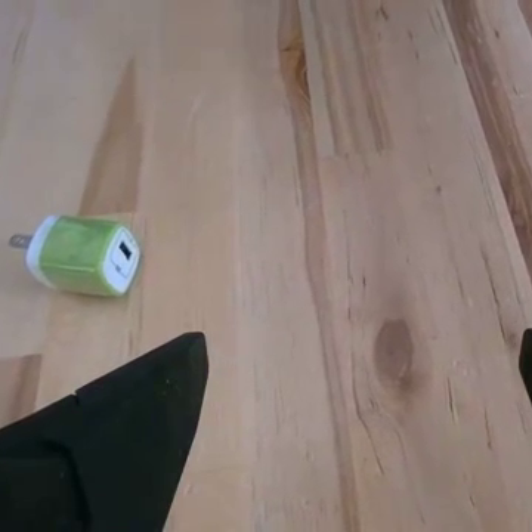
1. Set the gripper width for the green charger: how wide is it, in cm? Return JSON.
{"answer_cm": 3.2}
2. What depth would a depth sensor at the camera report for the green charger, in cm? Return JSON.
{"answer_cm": 20.1}
